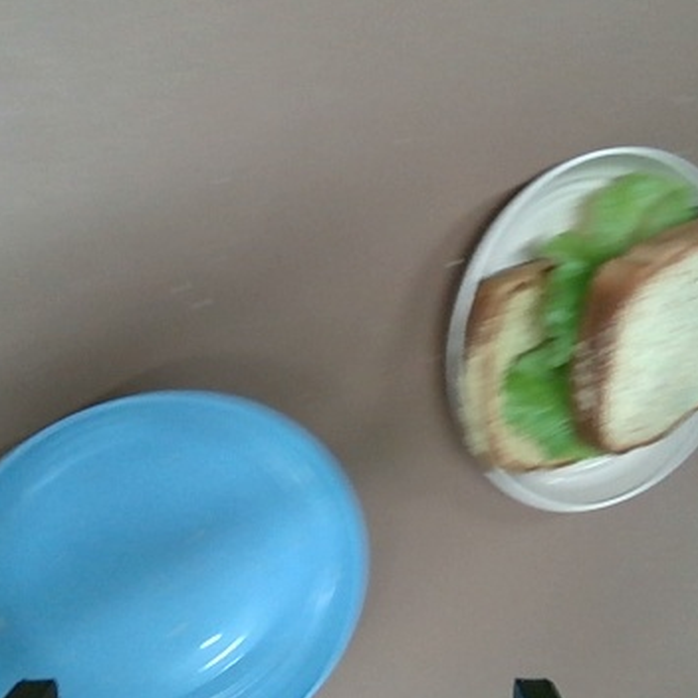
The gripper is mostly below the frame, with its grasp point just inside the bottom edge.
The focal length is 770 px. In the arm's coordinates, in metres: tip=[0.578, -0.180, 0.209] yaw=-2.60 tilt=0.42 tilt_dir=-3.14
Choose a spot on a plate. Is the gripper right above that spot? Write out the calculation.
Plate: pixel (161, 556)
Going straight down, the gripper lands at: (153, 423)
Error right in the picture ≈ -0.002 m
Error up in the picture ≈ -0.069 m
Picture right, in the arm's axes = (cos(yaw), sin(yaw)) = (cos(-2.60), sin(-2.60)) = (-0.857, -0.516)
Picture up, in the arm's axes = (-sin(yaw), cos(yaw)) = (0.516, -0.857)
Move = error right * picture right + error up * picture up = -0.002 * (-0.857, -0.516) + (-0.069) * (0.516, -0.857) = (-0.034, 0.060) m
Goal = tip + move = (0.578, -0.180) + (-0.034, 0.060) = (0.544, -0.120) m
Distance to move = sqrt((-0.034)^2 + 0.060^2) = 0.069 m
Lined up (within 0.02 m)? 0.069 >= 0.02, so no
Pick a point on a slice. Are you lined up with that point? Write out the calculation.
Slice: pixel (663, 336)
Going straight down, the gripper lands at: (153, 423)
Error right in the picture ≈ 0.247 m
Error up in the picture ≈ 0.025 m
Picture right, in the arm's axes = (cos(yaw), sin(yaw)) = (cos(-2.60), sin(-2.60)) = (-0.857, -0.516)
Picture up, in the arm's axes = (-sin(yaw), cos(yaw)) = (0.516, -0.857)
Move = error right * picture right + error up * picture up = 0.247 * (-0.857, -0.516) + 0.025 * (0.516, -0.857) = (-0.199, -0.149) m
Goal = tip + move = (0.578, -0.180) + (-0.199, -0.149) = (0.379, -0.329) m
Distance to move = sqrt((-0.199)^2 + (-0.149)^2) = 0.249 m
Lined up (within 0.02 m)? 0.249 >= 0.02, so no
